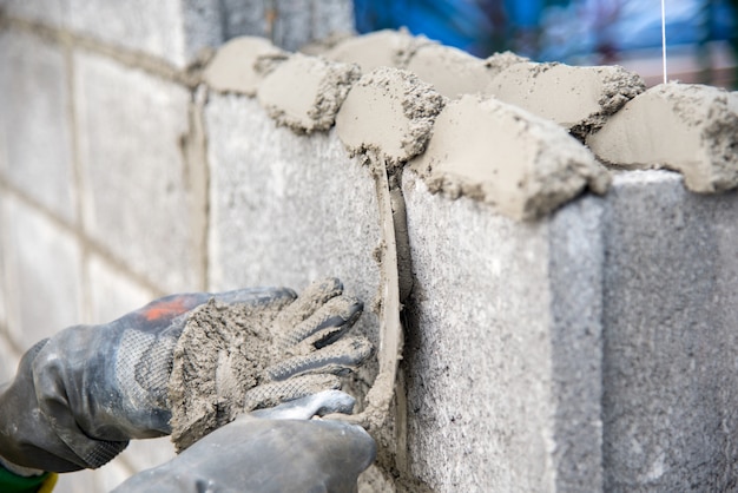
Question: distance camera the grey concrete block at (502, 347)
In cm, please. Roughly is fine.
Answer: 87

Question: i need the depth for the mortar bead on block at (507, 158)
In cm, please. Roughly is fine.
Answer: 84

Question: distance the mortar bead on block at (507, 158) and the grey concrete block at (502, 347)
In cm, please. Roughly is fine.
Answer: 12

